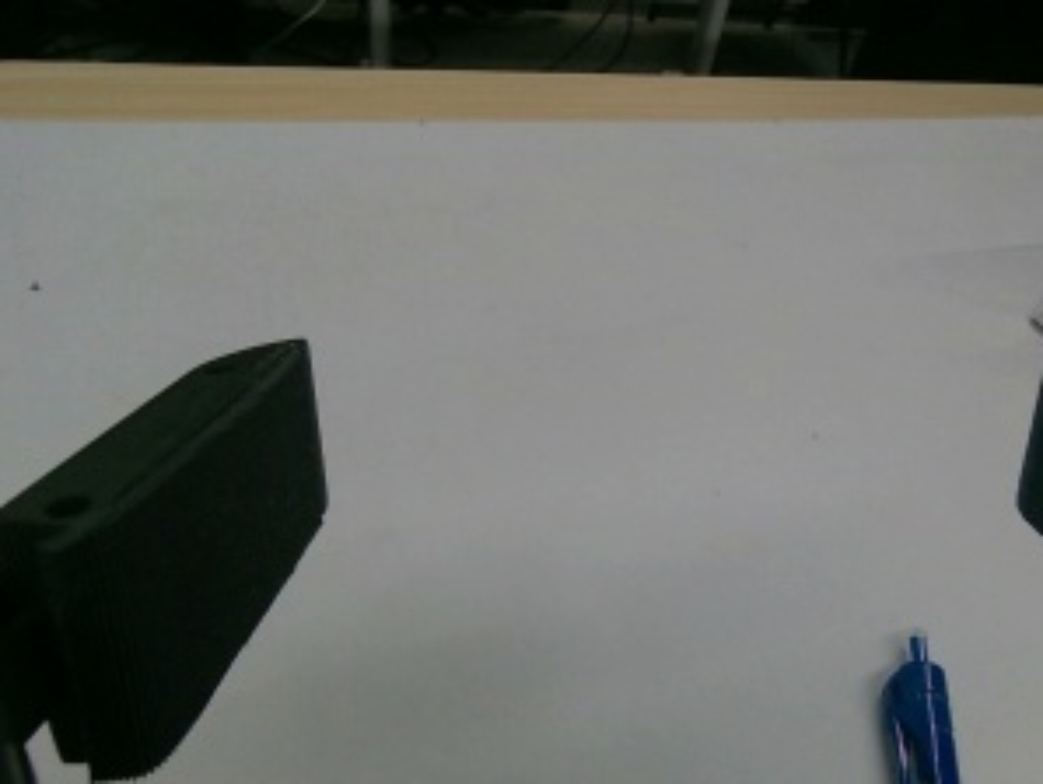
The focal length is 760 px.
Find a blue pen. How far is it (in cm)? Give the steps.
Location: (915, 694)
Opposite edges: (887, 715), (946, 707)
Size in the image = √((946 − 887)² + (715 − 707)²) = 60 px
Real size ≈ 1.4 cm
Distance = focal length × real size / size in the image = 760 × 1.4 / 60 = 17.7 cm
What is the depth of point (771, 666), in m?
0.20
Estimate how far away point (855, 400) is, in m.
0.28
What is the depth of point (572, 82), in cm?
46.1
